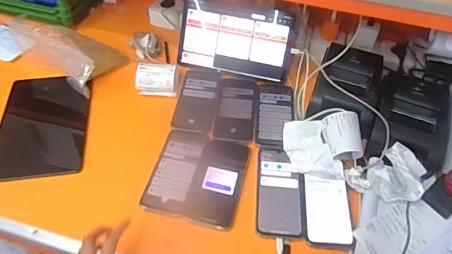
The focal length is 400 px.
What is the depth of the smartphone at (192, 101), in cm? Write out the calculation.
Opposite edges: (207, 70), (190, 131)
Actual span across the line of sight ≈ 13.6 cm
Span in pixels = sqrt((207 - 190)^2 + (131 - 70)^2) = 63 px
Depth = focal length * actual span / span in pixels = 400 * 13.6 / 63 = 86.3 cm
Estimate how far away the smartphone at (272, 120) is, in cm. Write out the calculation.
Opposite edges: (277, 84), (272, 146)
Actual span across the line of sight ≈ 13.1 cm
Span in pixels = sqrt((277 - 272)^2 + (146 - 84)^2) = 62 px
Depth = focal length * actual span / span in pixels = 400 * 13.1 / 62 = 84.5 cm
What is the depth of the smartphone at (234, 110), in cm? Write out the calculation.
Opposite edges: (240, 79), (232, 140)
Actual span across the line of sight ≈ 13.0 cm
Span in pixels = sqrt((240 - 232)^2 + (140 - 79)^2) = 62 px
Depth = focal length * actual span / span in pixels = 400 * 13.0 / 62 = 83.9 cm
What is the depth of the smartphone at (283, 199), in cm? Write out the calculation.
Opposite edges: (281, 150), (279, 237)
Actual span across the line of sight ≈ 15.4 cm
Span in pixels = sqrt((281 - 279)^2 + (237 - 150)^2) = 87 px
Depth = focal length * actual span / span in pixels = 400 * 15.4 / 87 = 70.8 cm
